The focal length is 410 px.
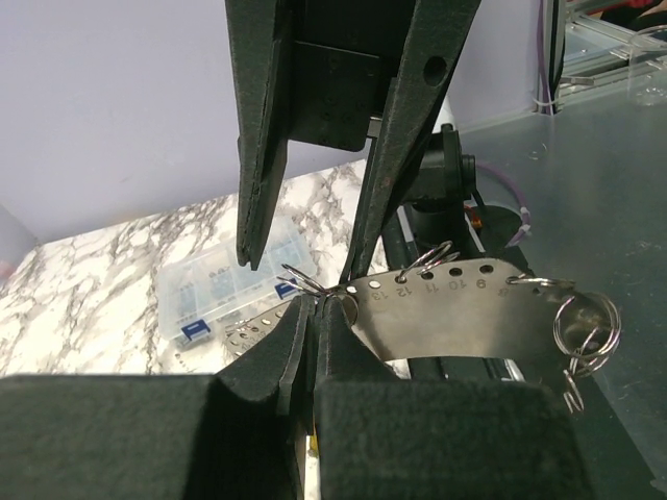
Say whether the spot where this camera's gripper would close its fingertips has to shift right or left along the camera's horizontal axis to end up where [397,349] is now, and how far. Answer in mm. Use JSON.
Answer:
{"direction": "right", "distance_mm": 30}

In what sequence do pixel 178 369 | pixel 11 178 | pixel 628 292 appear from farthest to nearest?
pixel 11 178 → pixel 178 369 → pixel 628 292

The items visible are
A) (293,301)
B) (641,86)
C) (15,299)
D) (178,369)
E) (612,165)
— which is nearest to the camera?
(293,301)

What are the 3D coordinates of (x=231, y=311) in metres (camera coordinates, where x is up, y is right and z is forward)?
(-0.069, -0.127, 0.492)

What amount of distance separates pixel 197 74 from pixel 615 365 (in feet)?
2.277

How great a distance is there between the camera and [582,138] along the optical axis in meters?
0.621

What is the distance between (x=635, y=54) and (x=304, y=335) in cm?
86.3

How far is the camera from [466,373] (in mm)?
388

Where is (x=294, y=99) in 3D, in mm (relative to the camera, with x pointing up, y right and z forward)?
(68, -19, 178)

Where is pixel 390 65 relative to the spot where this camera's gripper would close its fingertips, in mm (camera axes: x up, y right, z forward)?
(92, 27, 7)

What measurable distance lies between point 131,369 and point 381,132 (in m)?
0.489

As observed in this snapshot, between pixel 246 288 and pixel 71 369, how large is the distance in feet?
0.857

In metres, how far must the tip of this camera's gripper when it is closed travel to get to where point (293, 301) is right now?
0.015

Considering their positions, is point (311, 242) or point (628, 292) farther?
point (311, 242)

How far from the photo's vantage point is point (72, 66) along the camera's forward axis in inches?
25.71

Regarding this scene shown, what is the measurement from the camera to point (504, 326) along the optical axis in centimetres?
14.9

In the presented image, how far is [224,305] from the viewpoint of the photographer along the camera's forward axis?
1.643ft

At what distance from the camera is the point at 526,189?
22.27 inches

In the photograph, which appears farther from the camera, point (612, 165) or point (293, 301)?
point (612, 165)

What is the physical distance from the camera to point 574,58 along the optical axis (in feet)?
2.729

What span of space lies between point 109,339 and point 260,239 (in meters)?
0.512

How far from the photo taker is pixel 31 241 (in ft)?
2.811

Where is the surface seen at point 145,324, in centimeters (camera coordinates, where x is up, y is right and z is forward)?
(-9.6, -26.5, 56.2)

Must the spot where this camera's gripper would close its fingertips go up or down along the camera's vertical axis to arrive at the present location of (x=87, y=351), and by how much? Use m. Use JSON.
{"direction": "down", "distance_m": 0.113}

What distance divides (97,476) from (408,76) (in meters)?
0.136

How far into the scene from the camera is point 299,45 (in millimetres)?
158

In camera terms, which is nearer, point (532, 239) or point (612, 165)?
point (532, 239)
